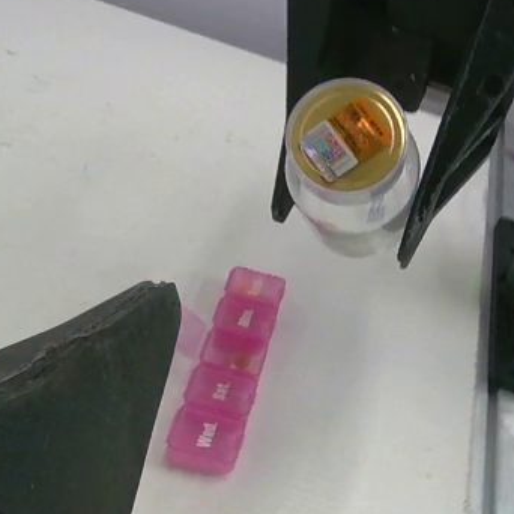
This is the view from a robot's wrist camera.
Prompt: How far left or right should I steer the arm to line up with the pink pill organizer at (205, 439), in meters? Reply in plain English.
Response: The TCP must translate sideways to align with the pink pill organizer at (205, 439), by 0.08 meters to the left.

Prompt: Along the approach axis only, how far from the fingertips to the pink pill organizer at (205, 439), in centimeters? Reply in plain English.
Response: In the gripper's forward direction, the gap from the tips to the pink pill organizer at (205, 439) measures 3 centimeters.

